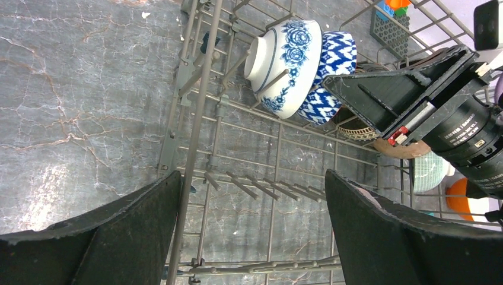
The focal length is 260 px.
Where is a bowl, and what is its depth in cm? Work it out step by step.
Pixel: (287, 50)
Edges: (266, 108), (297, 20)
Apparent span = √((297 − 266)² + (108 − 20)²) = 93 px
True span ≈ 9.9 cm
Distance = focal length × true span / apparent span = 260 × 9.9 / 93 = 27.7 cm
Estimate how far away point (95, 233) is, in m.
0.068
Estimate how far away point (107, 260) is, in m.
0.073
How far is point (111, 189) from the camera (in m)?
0.263
